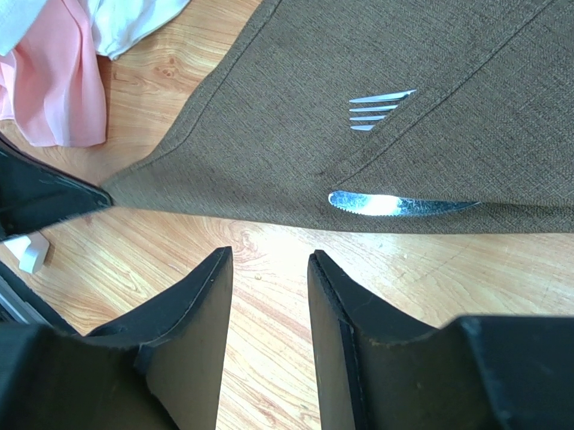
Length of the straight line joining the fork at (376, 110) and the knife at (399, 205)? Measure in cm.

5.8

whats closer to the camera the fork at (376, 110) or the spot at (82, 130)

fork at (376, 110)

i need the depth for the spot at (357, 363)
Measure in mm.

64

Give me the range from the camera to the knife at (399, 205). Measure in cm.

22.2

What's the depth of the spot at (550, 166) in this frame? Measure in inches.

7.2

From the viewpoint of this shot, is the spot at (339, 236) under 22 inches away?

yes

